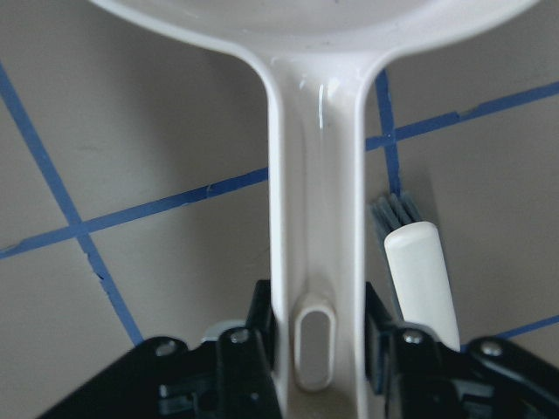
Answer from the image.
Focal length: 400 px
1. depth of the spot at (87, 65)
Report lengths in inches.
9.9 in
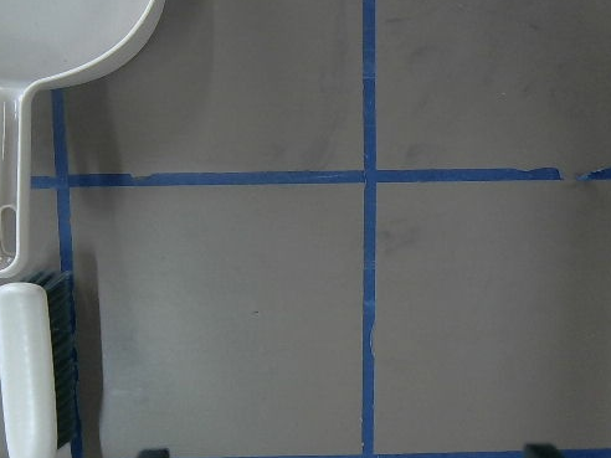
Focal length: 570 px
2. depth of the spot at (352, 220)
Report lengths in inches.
18.2 in
